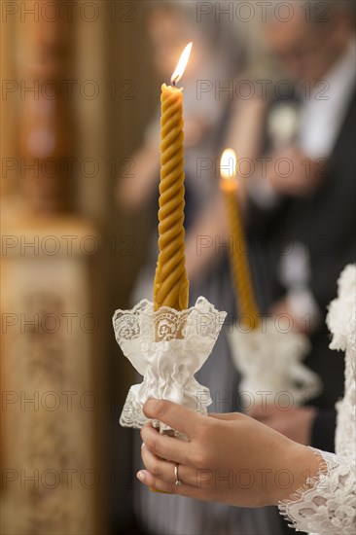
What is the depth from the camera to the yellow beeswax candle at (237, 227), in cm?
163.0
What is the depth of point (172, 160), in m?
1.276
